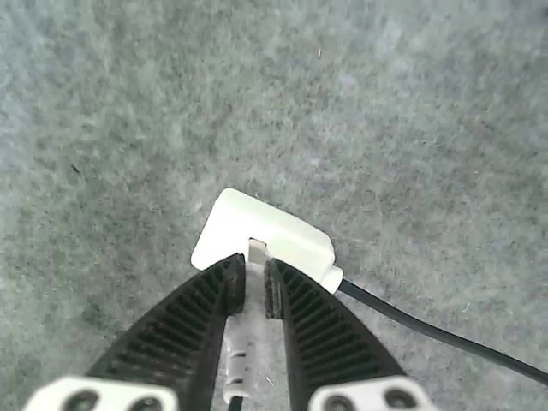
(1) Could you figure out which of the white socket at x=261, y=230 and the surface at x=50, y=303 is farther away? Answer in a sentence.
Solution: Of the white socket at x=261, y=230 and the surface at x=50, y=303, the camera is farther from the surface at x=50, y=303.
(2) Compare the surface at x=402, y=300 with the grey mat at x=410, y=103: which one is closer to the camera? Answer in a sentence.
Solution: Weighing the surface at x=402, y=300 against the grey mat at x=410, y=103 for camera distance, the nearer is the grey mat at x=410, y=103.
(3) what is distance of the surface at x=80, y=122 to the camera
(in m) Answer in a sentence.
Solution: The surface at x=80, y=122 appears at a camera distance of 0.137 m.
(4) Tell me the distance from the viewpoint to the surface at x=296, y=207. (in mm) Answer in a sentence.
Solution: The distance from the camera to the surface at x=296, y=207 is 148 mm.
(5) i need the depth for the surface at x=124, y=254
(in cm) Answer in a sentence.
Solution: The surface at x=124, y=254 is at a depth of 15.7 cm.
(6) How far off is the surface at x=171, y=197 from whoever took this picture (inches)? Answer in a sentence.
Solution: The estimated depth of the surface at x=171, y=197 from the camera is 5.8 in.
